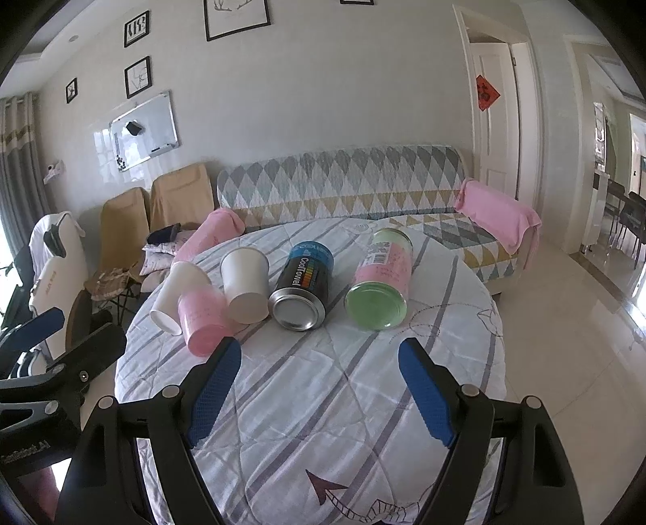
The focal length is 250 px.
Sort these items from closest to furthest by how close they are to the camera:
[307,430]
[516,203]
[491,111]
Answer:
[307,430] → [516,203] → [491,111]

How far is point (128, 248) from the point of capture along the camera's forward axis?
1.459 meters

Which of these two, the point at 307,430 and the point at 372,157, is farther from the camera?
the point at 372,157

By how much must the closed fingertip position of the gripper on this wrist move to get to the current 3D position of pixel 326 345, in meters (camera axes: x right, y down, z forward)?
(0.007, 0.036, 0.124)

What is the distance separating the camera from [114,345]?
89 millimetres

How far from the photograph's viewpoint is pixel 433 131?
1354 mm

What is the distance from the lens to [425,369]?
0.277 ft

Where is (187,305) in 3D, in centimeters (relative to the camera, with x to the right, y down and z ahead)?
(-14.8, 3.3, 25.3)

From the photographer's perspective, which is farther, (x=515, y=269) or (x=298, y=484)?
(x=515, y=269)

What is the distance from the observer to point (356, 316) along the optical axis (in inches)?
10.31

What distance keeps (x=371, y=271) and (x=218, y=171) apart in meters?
1.516

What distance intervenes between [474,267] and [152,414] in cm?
120.1

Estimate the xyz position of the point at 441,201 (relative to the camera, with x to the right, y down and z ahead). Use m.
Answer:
(0.758, -0.463, 1.361)

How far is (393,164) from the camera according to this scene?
1.308 meters

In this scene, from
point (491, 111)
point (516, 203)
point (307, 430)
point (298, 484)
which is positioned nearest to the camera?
point (298, 484)

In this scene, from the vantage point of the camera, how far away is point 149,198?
143.0cm

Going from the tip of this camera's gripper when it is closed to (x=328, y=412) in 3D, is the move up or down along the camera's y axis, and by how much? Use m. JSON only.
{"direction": "down", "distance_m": 0.078}

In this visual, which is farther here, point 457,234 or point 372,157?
point 372,157

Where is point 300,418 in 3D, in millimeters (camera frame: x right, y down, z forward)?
(-15, 120, 186)

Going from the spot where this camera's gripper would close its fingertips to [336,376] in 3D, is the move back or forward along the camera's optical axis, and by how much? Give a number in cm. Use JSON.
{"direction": "forward", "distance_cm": 9.0}

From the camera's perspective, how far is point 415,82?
1.169 meters

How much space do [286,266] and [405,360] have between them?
0.705 feet

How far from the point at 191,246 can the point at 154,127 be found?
42.32 inches

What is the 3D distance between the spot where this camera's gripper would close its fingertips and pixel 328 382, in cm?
10.5

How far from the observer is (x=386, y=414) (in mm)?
179

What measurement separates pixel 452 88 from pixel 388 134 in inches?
25.78

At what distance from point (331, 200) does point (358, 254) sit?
3.415 feet
